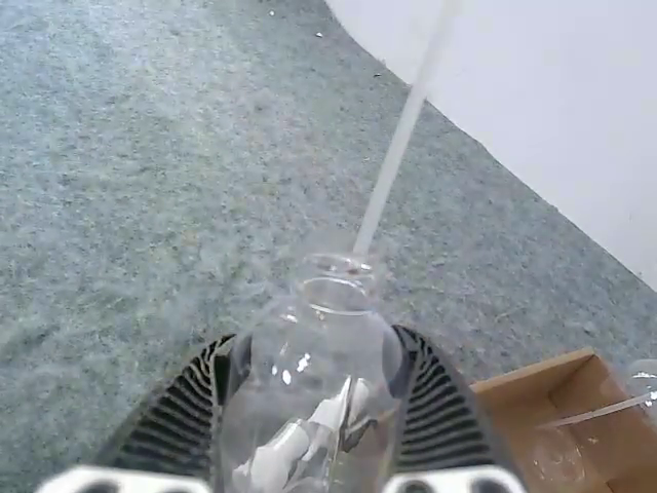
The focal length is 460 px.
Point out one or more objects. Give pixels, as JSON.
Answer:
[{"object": "clear open bottle", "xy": [313, 395]}]

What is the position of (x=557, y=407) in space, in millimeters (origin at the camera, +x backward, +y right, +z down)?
(-290, 138, 100)

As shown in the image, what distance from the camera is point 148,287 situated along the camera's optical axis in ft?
0.869

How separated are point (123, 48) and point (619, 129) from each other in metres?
0.426

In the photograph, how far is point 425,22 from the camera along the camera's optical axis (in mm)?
479

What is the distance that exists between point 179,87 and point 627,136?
372 mm

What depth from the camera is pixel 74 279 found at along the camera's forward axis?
0.844 ft

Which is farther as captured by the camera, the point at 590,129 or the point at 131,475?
the point at 590,129

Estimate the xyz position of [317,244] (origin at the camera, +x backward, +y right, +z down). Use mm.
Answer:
(-314, -14, -2)

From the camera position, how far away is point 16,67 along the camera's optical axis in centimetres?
35.3

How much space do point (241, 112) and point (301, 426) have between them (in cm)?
32.5

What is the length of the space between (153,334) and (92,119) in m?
0.181

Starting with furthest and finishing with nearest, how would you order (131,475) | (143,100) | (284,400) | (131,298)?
(143,100) > (131,298) > (284,400) > (131,475)

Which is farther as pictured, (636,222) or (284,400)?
(636,222)

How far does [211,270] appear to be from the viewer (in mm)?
281

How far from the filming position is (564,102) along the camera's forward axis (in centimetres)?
40.8

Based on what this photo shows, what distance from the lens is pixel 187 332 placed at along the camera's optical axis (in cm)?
25.3

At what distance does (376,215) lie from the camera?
350 millimetres
